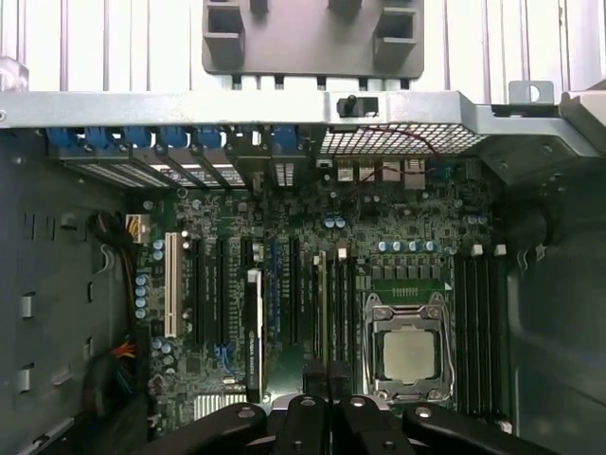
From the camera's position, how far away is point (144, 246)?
0.32 metres

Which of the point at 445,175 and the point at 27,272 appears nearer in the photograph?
the point at 27,272

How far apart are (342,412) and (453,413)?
0.03 metres

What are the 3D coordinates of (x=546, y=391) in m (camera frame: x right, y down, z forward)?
(0.185, 0.120, 0.280)

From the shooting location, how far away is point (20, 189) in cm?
19.3

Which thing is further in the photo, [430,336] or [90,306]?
[430,336]

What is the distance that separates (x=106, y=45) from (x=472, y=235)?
1.238ft

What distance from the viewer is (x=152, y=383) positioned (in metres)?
0.30

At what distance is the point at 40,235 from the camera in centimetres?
20.8

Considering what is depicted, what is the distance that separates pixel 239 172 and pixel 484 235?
0.22m

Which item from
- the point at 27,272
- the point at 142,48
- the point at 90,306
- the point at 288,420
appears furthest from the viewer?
the point at 142,48

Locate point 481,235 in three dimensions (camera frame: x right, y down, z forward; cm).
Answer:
(15.9, 0.2, 32.9)

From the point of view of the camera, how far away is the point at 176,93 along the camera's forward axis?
175 mm

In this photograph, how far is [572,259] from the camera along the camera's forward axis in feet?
0.83

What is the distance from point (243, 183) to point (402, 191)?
0.14m

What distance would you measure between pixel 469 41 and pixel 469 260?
0.696 ft

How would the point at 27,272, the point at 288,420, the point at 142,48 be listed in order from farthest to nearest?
1. the point at 142,48
2. the point at 27,272
3. the point at 288,420

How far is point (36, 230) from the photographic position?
0.673 ft

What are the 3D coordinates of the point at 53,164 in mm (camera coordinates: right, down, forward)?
(-145, -40, 218)

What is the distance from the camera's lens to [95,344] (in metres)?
0.26

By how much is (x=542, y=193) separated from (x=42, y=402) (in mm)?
356

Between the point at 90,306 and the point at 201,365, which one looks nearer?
the point at 90,306

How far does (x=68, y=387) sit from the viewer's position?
233 millimetres
